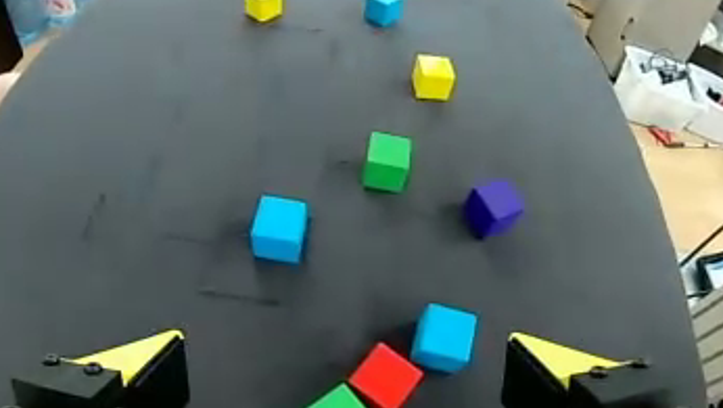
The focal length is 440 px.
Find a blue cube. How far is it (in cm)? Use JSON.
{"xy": [441, 348], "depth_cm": 23.3}
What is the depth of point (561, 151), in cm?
38.3
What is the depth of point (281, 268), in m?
0.288
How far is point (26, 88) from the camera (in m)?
0.376
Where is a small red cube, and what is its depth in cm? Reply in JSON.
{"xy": [387, 377], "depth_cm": 22.1}
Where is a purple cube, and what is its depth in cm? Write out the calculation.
Location: (494, 206)
Endpoints: (484, 182), (500, 230)
Size in the image = √((500 − 484)² + (230 − 182)²) = 51 px
Actual size ≈ 3.6 cm
Depth = focal length × actual size / size in the image = 440 × 3.6 / 51 = 31.1 cm
